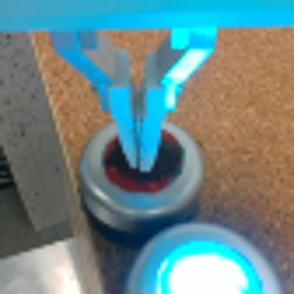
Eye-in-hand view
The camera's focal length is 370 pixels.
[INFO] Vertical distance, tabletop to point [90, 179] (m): 0.035
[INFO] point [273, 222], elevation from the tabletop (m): 0.000
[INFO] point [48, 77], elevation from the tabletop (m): 0.000
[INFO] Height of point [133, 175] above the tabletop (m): 0.041
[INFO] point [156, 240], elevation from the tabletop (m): 0.037
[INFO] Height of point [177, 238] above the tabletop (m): 0.038
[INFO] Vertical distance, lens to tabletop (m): 0.190
